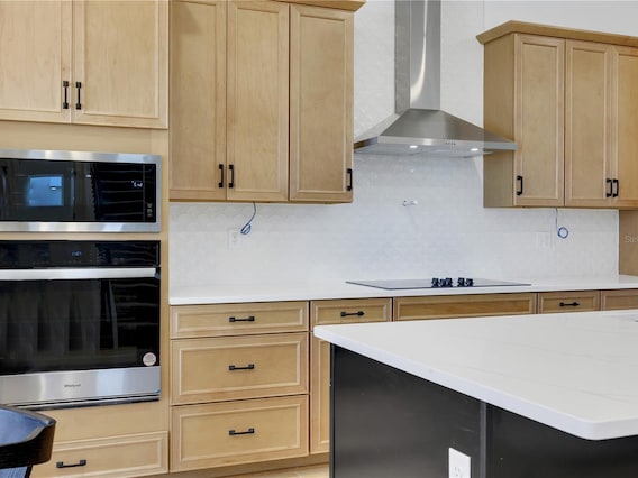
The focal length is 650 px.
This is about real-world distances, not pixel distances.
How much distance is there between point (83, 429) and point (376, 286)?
1.71 metres

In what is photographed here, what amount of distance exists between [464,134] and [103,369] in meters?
2.43

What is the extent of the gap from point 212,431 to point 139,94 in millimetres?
1667

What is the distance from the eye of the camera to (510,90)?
13.9 ft

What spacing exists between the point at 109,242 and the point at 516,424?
2.22 m

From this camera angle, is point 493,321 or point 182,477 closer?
point 493,321

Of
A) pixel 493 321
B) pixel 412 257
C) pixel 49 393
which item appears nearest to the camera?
pixel 493 321

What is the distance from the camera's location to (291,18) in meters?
3.61

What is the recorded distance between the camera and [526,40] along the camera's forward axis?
13.8 ft

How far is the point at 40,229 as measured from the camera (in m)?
2.88

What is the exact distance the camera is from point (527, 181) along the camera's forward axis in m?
4.24

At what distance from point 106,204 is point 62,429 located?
3.41ft

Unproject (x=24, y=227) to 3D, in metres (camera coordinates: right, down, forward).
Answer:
(-1.31, -0.05, 2.86)

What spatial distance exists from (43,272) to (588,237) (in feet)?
12.4

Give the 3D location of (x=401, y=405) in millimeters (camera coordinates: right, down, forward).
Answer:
(210, 424, 1653)

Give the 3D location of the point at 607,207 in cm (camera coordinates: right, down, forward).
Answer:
(197, -22, 448)

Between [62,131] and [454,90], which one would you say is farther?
[454,90]

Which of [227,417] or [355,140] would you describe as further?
[355,140]

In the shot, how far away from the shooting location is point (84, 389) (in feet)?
9.66

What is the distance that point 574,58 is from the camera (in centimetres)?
435

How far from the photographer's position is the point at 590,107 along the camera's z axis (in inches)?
173

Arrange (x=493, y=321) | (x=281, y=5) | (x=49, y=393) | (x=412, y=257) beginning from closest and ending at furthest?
(x=493, y=321) < (x=49, y=393) < (x=281, y=5) < (x=412, y=257)

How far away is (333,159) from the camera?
369 centimetres
